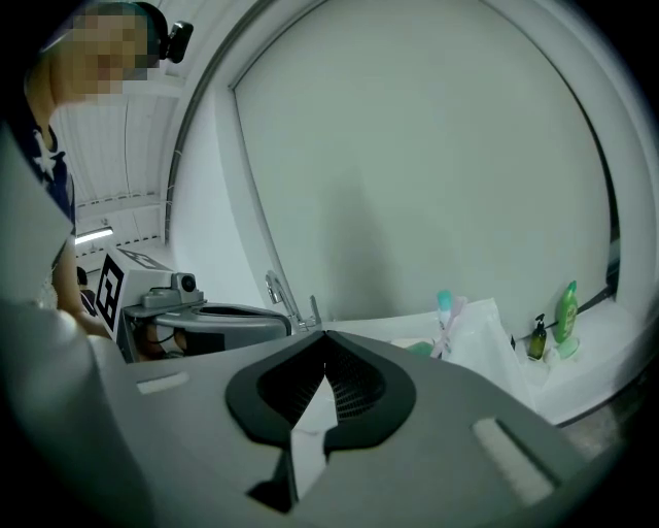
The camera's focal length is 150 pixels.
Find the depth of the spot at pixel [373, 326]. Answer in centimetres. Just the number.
36.9

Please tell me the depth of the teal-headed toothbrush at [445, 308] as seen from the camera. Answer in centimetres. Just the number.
22.1

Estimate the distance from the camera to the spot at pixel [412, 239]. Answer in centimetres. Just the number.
45.1

